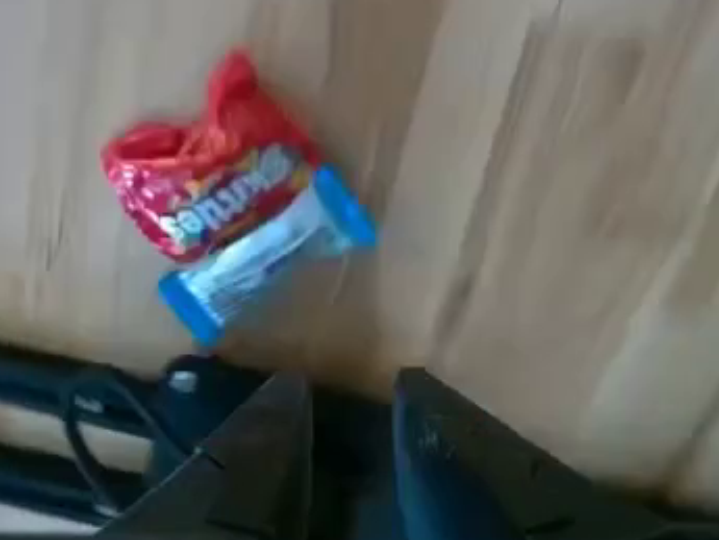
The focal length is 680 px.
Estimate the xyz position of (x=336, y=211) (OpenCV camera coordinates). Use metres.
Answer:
(-0.009, -0.022, 0.255)

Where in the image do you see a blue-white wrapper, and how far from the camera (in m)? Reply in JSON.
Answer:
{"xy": [261, 267], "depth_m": 0.260}

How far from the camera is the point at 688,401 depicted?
30.5 centimetres

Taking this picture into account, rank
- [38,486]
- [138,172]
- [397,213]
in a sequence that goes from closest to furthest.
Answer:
[138,172] < [397,213] < [38,486]

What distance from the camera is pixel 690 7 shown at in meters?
0.252

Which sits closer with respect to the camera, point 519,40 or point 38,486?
point 519,40

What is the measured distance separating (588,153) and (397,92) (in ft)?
0.254

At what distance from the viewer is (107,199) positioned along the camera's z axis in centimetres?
27.1

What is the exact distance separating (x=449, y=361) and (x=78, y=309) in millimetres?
164

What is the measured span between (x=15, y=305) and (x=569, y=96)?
245mm

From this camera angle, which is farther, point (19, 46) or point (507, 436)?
point (19, 46)

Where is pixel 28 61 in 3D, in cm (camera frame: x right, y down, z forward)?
(-12.9, -8.1, 25.3)

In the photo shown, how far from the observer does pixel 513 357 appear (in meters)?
0.297

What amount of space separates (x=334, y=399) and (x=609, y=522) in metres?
0.228

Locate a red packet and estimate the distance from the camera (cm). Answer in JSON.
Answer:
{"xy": [199, 186], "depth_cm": 24.8}

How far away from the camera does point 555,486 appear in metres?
0.069

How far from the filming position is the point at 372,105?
261mm

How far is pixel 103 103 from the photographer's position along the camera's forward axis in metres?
0.259

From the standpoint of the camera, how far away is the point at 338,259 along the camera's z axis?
0.281 metres
